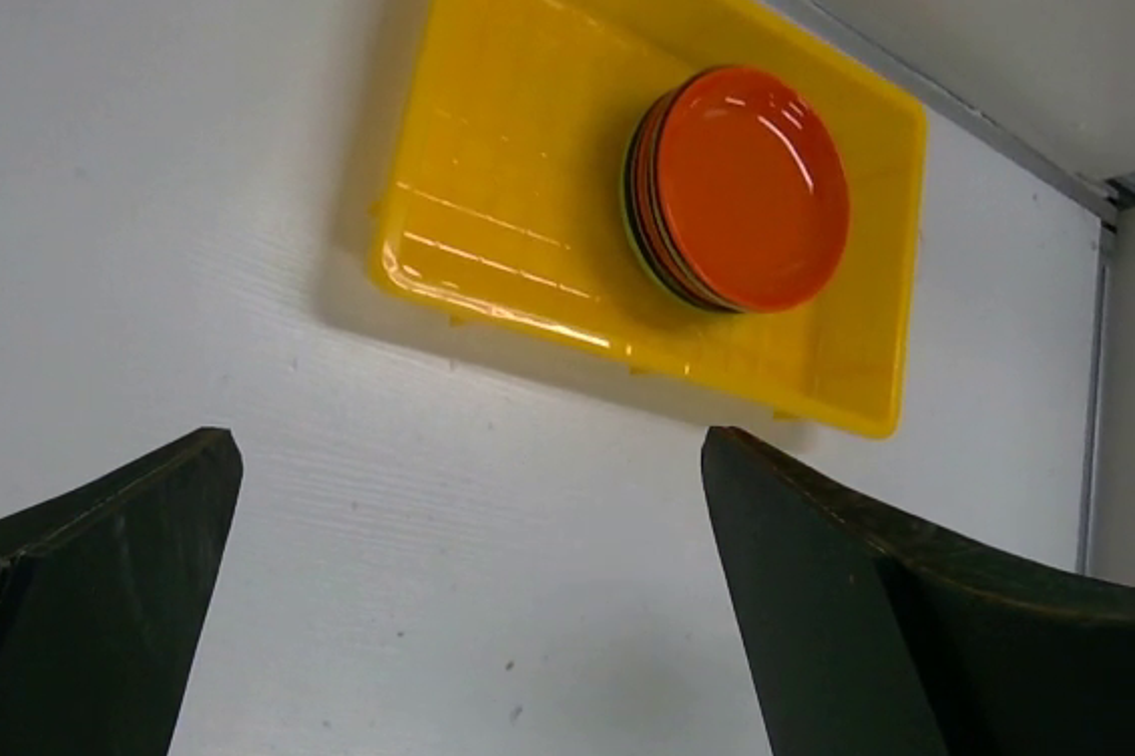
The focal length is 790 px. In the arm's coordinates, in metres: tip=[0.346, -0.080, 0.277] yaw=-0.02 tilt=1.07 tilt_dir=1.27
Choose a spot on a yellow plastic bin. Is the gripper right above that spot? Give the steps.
Yellow plastic bin: at (565, 19)
Spot straight below the gripper: (245, 447)
Offset right in the image: about 0.183 m
Offset up in the image: about 0.265 m
Image right, in the arm's axes = (cos(yaw), sin(yaw)) = (cos(-0.02), sin(-0.02)) = (1.000, -0.020)
Image up, in the arm's axes = (-sin(yaw), cos(yaw)) = (0.020, 1.000)
Move = offset right * image right + offset up * image up = 0.183 * (1.000, -0.020) + 0.265 * (0.020, 1.000) = (0.188, 0.261) m
Target = tip + move = (0.346, -0.080) + (0.188, 0.261) = (0.534, 0.181) m
Length of the move = sqrt(0.188^2 + 0.261^2) = 0.322 m
Lined up (within 0.02 m)? 0.322 >= 0.02, so no
